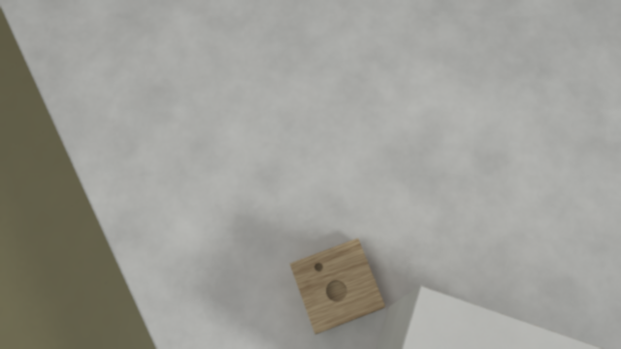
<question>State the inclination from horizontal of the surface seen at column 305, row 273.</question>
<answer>0°</answer>
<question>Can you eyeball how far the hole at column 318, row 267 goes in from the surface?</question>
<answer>1.2 cm</answer>
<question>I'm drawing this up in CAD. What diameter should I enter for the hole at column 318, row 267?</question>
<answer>0.8 cm</answer>
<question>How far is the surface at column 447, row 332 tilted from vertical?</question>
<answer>90°</answer>
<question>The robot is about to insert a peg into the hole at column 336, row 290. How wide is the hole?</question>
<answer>1.9 cm</answer>
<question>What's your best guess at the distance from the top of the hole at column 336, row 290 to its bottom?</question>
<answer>1.2 cm</answer>
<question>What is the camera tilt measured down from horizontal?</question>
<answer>74°</answer>
